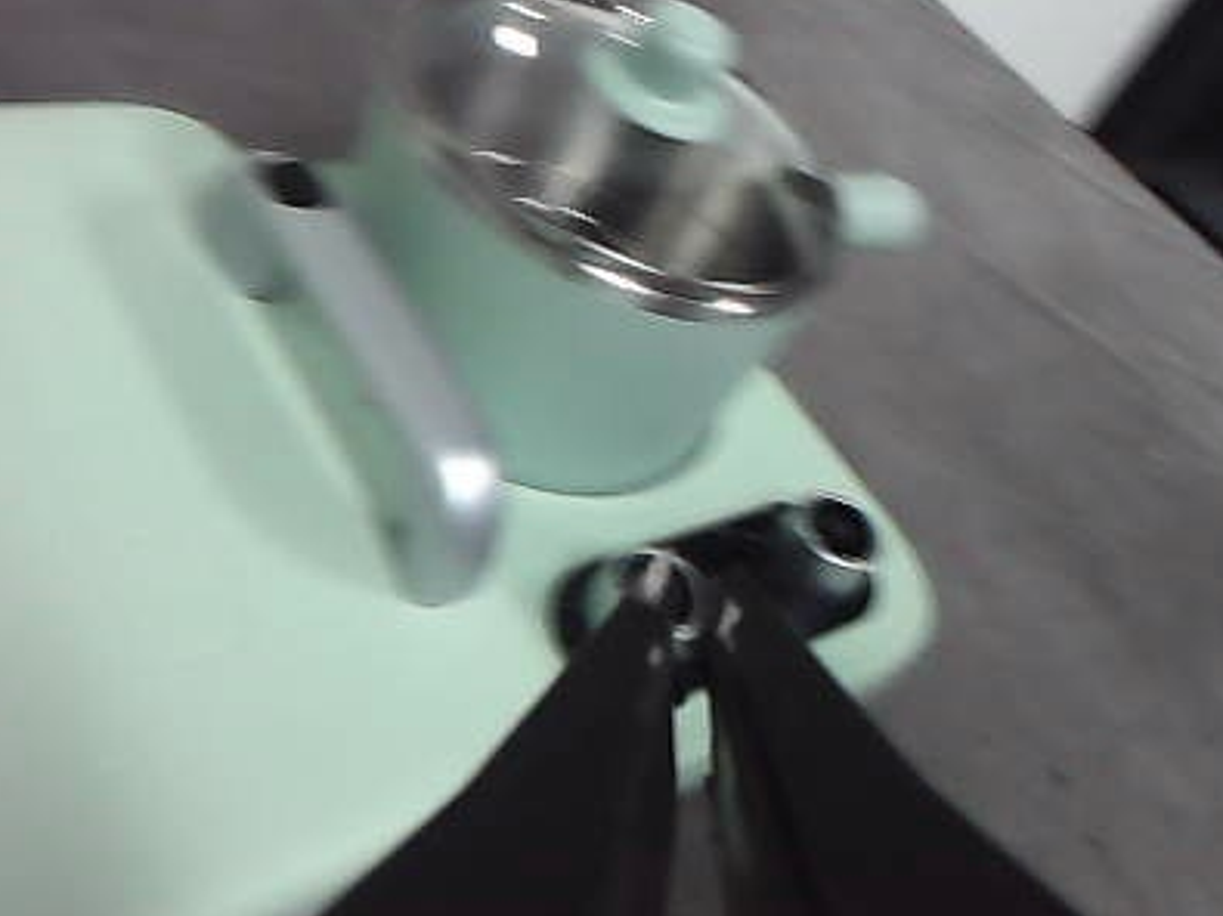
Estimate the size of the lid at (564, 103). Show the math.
True span ~ 15.6 cm
Opposite edges: (412, 24), (835, 244)
Span in pixels = sqrt((835 - 412)**2 + (244 - 24)**2) = 477 px
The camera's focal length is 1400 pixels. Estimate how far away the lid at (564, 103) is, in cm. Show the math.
Distance = focal length * true span / span in pixels = 1400 * 15.6 / 477 = 45.8 cm
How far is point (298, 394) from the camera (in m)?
0.383
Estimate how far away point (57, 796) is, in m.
0.276
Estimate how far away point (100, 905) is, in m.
0.267
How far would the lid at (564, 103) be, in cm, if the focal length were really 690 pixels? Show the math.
Distance = focal length * true span / span in pixels = 690 * 15.6 / 477 = 22.6 cm
